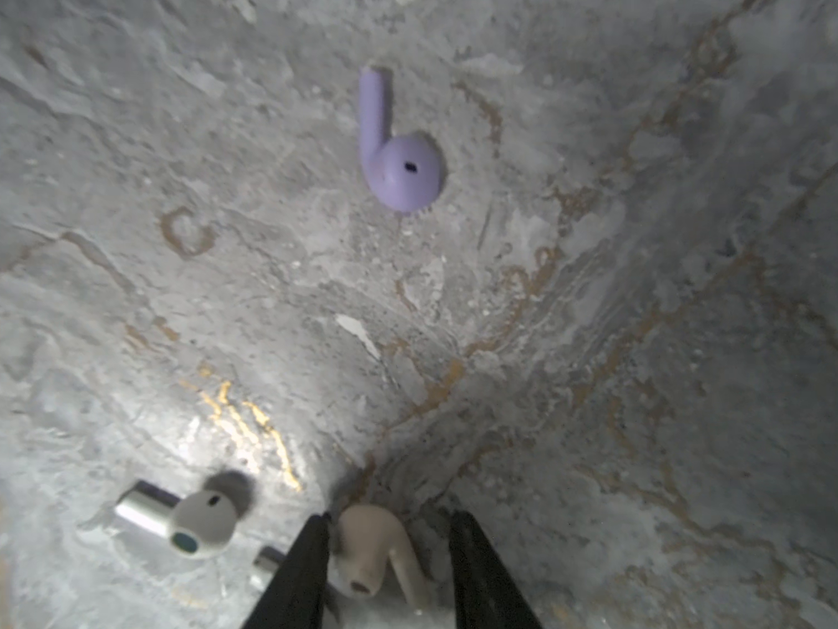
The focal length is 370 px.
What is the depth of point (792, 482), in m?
0.095
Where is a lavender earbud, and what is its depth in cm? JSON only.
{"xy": [400, 162], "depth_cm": 8.1}
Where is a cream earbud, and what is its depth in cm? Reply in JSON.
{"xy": [374, 539], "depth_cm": 9.4}
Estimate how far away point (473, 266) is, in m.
0.095
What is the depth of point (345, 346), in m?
0.097
